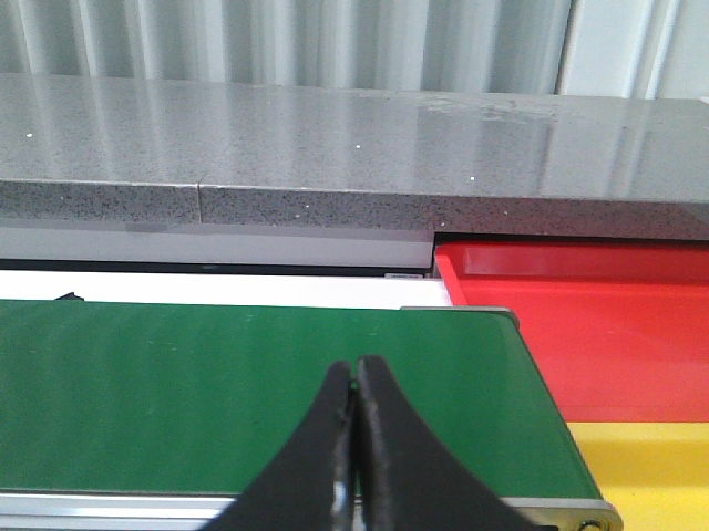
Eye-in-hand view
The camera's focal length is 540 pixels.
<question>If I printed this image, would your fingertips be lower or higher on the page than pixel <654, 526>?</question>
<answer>higher</answer>
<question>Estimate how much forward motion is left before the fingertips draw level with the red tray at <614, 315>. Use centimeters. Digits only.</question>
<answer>34.2</answer>
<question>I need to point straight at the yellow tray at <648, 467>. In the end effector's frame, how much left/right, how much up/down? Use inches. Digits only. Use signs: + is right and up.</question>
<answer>6.5, -6.1</answer>
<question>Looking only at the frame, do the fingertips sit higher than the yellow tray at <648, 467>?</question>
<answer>yes</answer>
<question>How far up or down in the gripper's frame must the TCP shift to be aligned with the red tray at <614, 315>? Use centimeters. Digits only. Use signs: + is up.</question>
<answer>-15.3</answer>
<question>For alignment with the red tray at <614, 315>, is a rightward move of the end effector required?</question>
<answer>yes</answer>
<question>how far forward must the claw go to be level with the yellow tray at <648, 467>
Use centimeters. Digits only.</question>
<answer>15.6</answer>
